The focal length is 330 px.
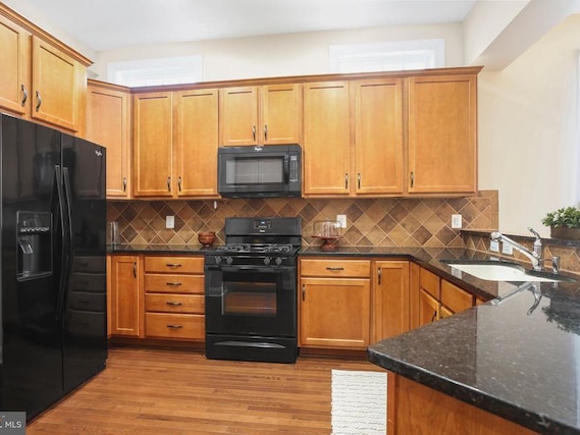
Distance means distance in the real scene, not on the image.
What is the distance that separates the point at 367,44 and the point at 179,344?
3.30 meters

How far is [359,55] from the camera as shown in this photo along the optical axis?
3254mm

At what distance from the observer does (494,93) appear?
3.09 m

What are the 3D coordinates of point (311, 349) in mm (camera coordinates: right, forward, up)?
(179, 2851, -1127)

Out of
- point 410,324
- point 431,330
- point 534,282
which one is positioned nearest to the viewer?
point 431,330

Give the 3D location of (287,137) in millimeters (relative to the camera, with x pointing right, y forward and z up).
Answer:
(-21, 2985, 718)

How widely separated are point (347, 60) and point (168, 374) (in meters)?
3.18

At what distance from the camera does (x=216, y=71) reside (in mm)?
3393

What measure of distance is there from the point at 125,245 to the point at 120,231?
8.3 inches

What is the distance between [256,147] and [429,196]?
1558 millimetres

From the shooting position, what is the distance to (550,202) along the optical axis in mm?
3052

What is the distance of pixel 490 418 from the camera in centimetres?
57

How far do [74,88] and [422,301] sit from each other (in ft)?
10.1

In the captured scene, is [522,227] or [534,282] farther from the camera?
[522,227]

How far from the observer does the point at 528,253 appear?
5.98 ft

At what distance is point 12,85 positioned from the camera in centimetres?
203

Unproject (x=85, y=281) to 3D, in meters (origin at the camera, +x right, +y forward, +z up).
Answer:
(-1.43, 2.30, -0.45)

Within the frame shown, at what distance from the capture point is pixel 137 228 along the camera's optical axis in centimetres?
347

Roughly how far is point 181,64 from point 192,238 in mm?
1810

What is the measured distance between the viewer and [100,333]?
248 cm

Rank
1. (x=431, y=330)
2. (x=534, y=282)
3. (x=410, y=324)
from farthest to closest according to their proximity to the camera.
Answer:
(x=410, y=324) → (x=534, y=282) → (x=431, y=330)

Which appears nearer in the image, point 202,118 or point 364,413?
point 364,413

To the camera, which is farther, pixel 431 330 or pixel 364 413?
pixel 364 413
